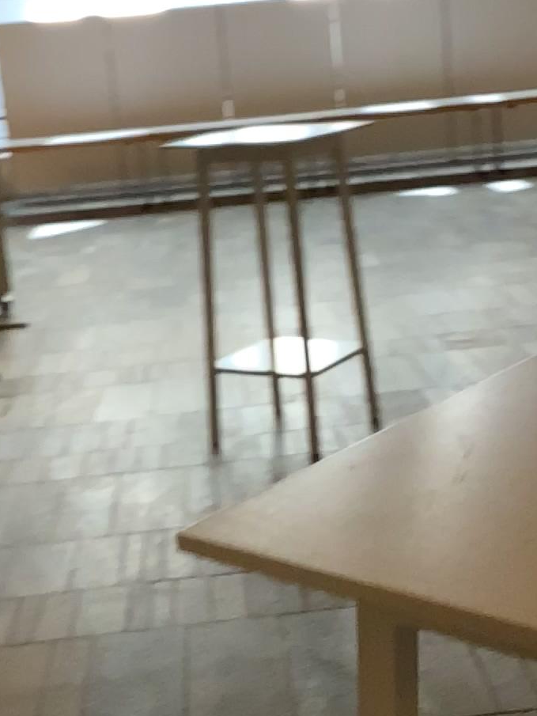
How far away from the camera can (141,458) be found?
4.76 metres

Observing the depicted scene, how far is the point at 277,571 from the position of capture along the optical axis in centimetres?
93

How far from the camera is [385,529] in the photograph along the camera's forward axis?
933 millimetres

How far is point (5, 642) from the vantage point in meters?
3.43

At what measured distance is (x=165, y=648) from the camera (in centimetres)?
331

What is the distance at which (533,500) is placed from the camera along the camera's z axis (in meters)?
0.95
